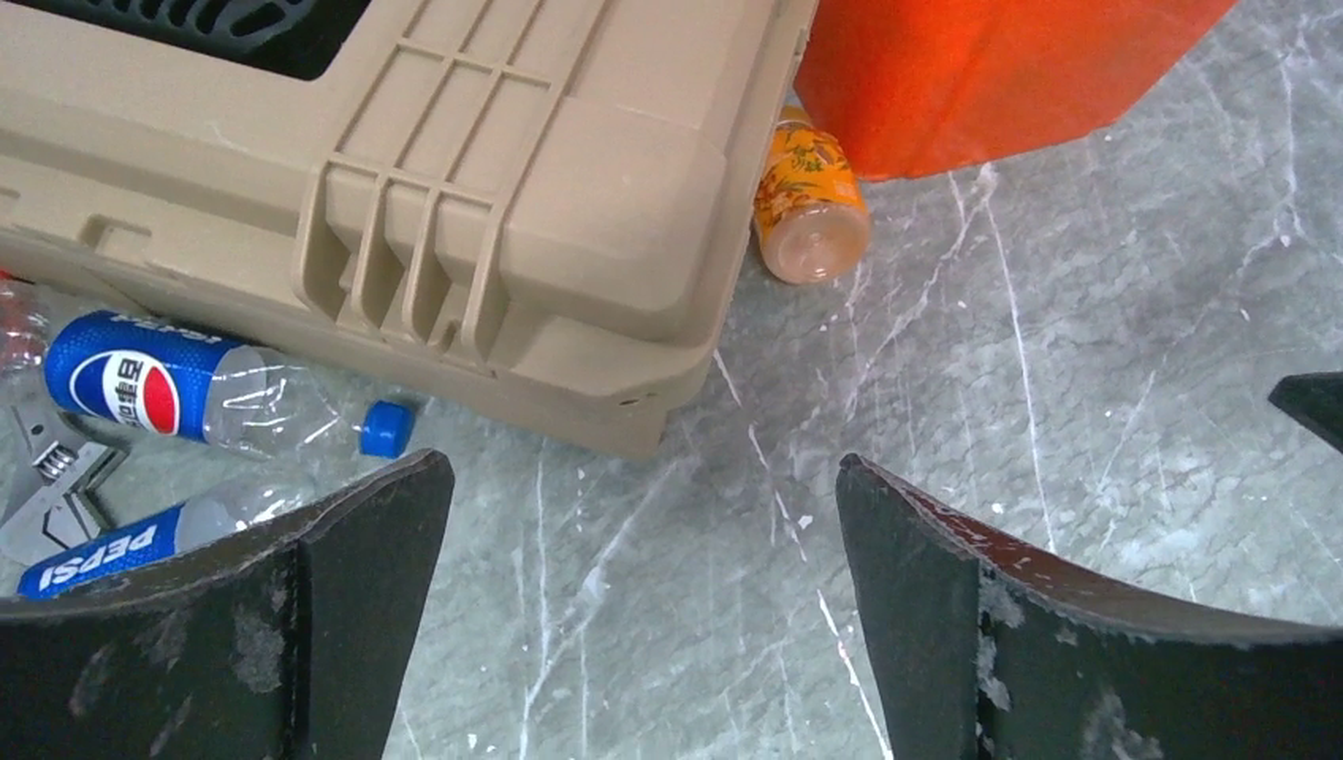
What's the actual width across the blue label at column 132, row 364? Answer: Roughly 5.4 centimetres.
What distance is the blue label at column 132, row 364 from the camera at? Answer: Roughly 33.7 centimetres.
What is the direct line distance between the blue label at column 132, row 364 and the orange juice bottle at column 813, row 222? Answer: Roughly 35.9 centimetres.
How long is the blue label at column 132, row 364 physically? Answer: Roughly 7.8 centimetres.
